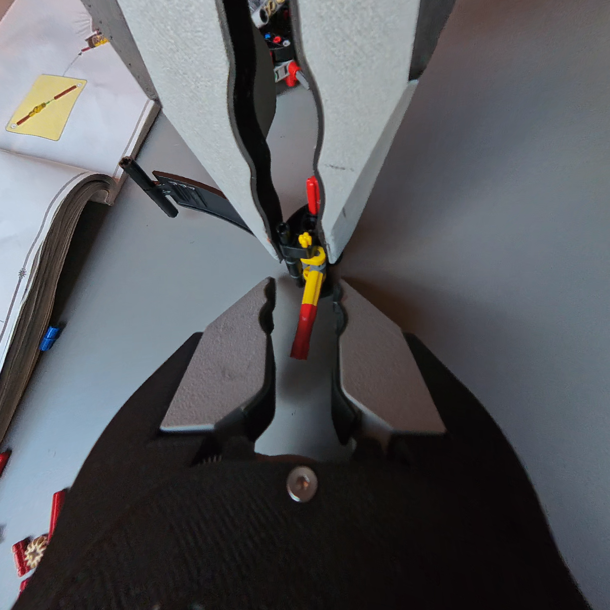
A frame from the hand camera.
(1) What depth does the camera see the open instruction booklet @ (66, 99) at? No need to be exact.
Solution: Around 8 in.
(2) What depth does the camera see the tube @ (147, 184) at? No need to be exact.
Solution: Around 5 in.
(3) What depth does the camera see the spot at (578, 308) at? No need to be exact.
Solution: Around 5 in.
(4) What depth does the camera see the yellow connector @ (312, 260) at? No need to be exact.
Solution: Around 4 in.
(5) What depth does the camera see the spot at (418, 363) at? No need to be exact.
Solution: Around 3 in.
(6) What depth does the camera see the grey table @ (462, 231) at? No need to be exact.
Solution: Around 6 in.
